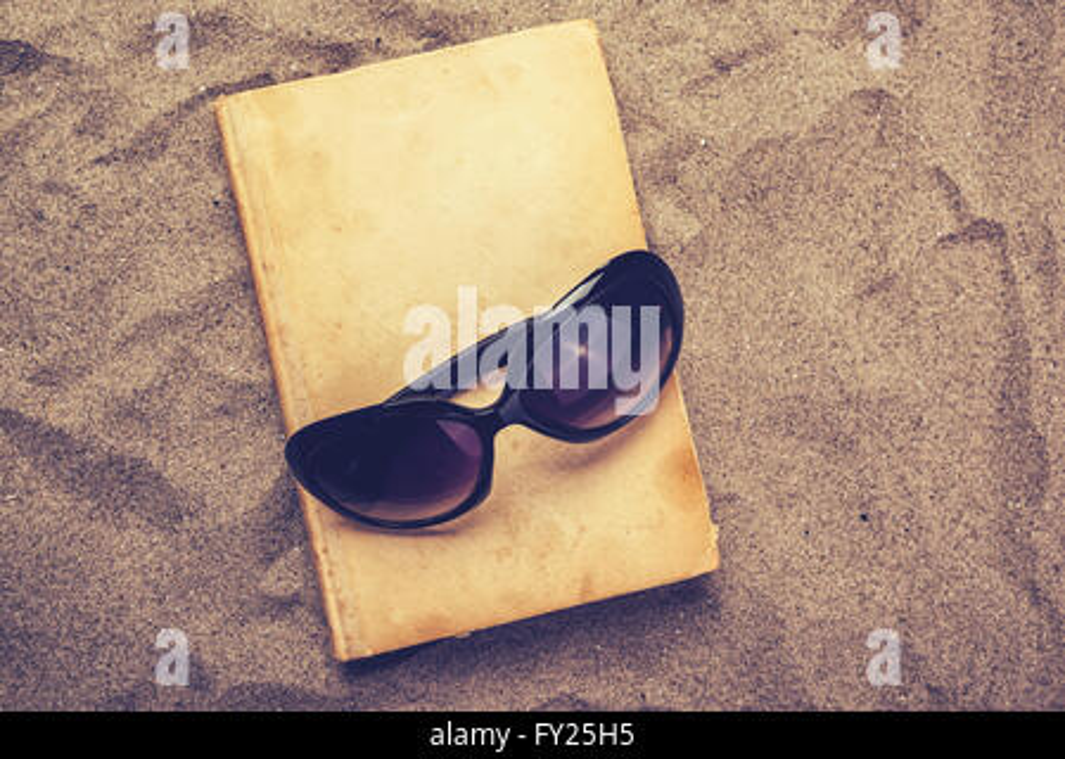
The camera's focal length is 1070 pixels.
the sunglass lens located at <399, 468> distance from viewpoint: 37.1 centimeters
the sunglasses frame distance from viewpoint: 36.7 centimeters
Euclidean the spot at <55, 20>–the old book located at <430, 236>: 17.0 centimeters
